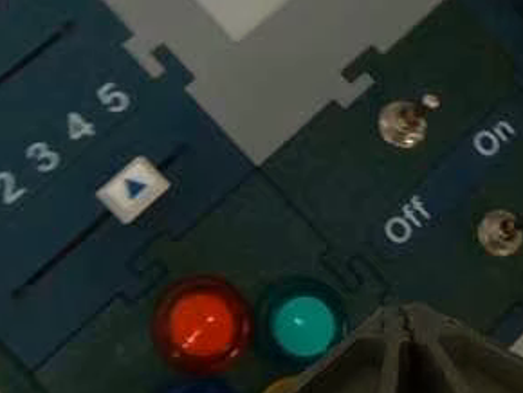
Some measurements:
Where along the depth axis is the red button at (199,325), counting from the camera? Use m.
0.254 m
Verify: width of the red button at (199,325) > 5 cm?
No
